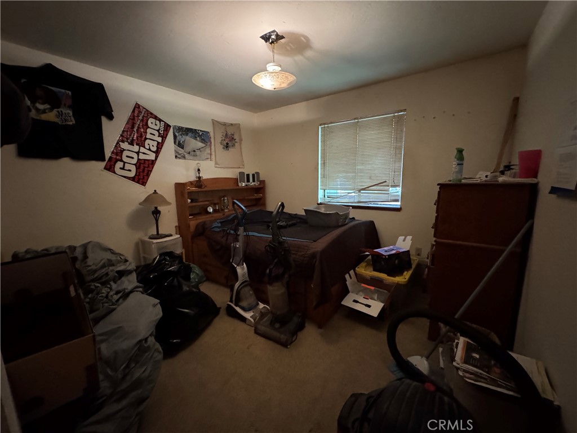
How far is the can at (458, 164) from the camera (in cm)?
161.3
